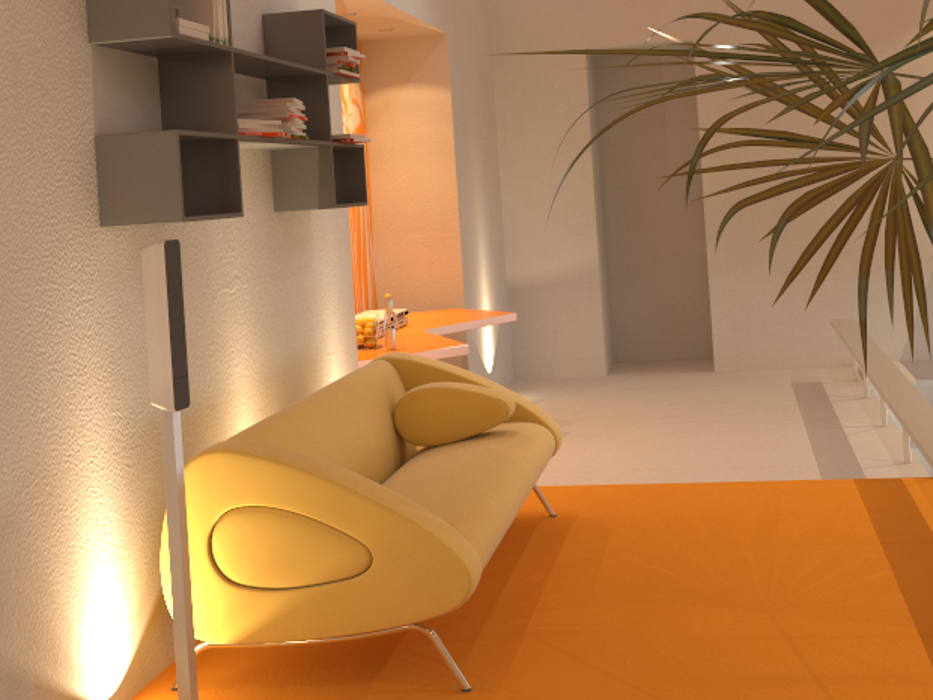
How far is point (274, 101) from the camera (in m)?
4.85
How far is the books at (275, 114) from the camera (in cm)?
485.5
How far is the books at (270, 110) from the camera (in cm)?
484.6
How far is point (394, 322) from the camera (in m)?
6.75
